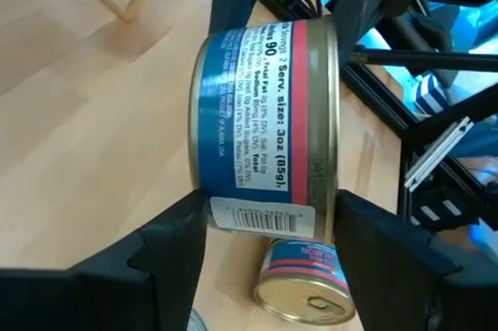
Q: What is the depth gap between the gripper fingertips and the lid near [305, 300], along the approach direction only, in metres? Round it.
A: 0.13 metres
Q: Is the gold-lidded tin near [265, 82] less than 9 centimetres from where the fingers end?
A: yes
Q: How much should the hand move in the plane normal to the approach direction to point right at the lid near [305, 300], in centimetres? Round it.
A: right: 5 centimetres / down: 17 centimetres
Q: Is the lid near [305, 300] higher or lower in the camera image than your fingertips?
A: lower
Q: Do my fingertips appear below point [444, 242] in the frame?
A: no
